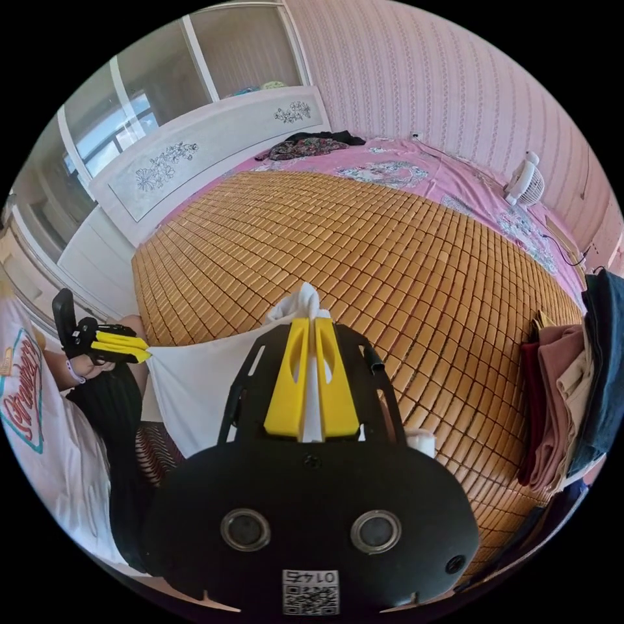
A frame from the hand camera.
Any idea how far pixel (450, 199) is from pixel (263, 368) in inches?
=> Around 26.6 inches.
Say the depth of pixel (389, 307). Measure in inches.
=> 10.6 inches, roughly.
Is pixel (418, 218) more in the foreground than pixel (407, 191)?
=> yes
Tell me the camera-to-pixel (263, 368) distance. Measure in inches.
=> 3.1 inches or so.
